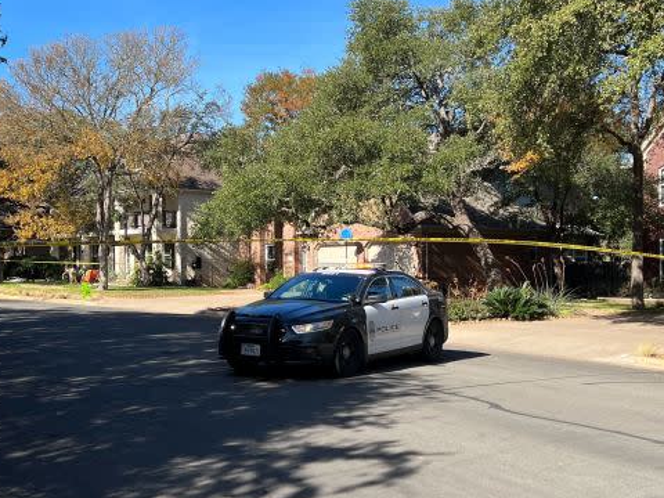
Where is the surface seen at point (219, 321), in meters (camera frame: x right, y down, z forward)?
(-2.98, 1.91, 22.85)

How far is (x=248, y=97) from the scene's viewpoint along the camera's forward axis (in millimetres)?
55113

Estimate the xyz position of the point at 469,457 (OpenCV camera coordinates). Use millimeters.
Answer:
(1164, 1769, 7435)

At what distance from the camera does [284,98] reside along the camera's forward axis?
53778 millimetres

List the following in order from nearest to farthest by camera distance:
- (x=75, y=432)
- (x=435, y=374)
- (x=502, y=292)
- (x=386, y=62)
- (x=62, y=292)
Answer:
(x=75, y=432) → (x=435, y=374) → (x=502, y=292) → (x=386, y=62) → (x=62, y=292)

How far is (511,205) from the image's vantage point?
36086 millimetres

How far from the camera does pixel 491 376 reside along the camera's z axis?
1248cm

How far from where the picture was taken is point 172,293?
119 feet

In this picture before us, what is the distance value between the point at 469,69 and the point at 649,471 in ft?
67.4

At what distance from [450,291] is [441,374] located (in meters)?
18.1

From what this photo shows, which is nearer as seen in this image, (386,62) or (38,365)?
(38,365)

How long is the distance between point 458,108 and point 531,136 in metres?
7.72

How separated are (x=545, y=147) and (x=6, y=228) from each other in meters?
41.8

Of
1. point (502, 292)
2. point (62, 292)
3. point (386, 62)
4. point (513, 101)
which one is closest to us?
point (513, 101)

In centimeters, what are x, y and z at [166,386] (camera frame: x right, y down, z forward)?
(-211, 175, 1100)

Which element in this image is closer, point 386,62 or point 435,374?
point 435,374

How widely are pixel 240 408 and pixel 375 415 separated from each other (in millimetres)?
1498

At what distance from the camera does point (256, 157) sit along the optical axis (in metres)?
33.4

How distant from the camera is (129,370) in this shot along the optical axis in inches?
490

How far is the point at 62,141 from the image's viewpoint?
38736 mm

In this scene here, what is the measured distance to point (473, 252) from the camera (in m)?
35.6

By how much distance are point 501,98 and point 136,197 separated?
93.9 feet

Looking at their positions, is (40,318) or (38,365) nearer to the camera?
(38,365)
